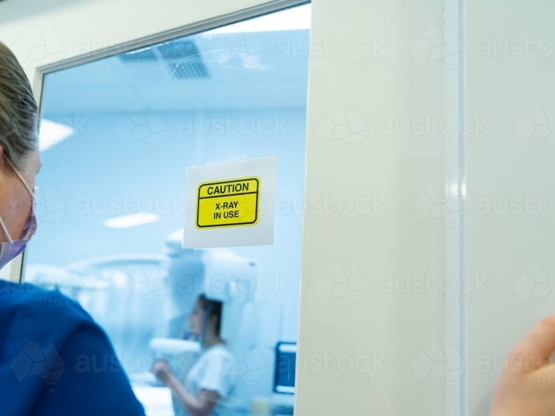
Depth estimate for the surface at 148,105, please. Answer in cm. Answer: Depth: 111.4 cm.
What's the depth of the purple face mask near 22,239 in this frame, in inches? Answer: That's 33.7 in.
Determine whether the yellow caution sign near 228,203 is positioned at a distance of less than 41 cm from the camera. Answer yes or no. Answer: No
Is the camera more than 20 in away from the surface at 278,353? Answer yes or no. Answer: Yes
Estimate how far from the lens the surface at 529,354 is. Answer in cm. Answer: Approximately 69.0 cm.
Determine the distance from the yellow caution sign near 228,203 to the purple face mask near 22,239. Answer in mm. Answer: 284 mm
